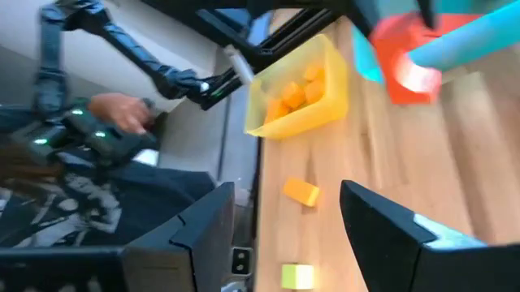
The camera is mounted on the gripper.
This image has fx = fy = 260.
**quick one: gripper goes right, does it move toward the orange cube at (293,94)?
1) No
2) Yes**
2)

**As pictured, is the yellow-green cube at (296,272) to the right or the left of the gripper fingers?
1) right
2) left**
1)

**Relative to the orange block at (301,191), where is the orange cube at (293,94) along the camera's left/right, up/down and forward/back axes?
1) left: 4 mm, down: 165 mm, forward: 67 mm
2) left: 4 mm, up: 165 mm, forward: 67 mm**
2)

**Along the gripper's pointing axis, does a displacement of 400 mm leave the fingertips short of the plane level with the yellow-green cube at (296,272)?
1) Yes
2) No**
2)

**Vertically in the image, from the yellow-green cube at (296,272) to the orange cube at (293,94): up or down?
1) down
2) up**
2)

